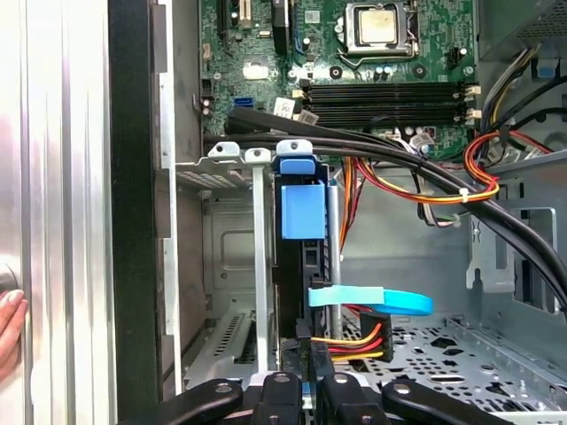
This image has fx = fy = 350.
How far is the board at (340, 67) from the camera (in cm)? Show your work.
Real size ≈ 24.3 cm
Endpoints: (202, 67), (473, 67)
Size in the image = 473 - 202 = 271 px
Depth = focal length × real size / size in the image = 350 × 24.3 / 271 = 31.4 cm
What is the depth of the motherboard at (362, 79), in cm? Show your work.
Real size ≈ 24.2 cm
Endpoints: (202, 79), (475, 79)
Size in the image = 475 - 202 = 273 px
Depth = focal length × real size / size in the image = 350 × 24.2 / 273 = 31.0 cm
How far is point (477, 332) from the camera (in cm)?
30.4
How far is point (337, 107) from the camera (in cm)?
30.6
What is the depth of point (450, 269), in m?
0.327
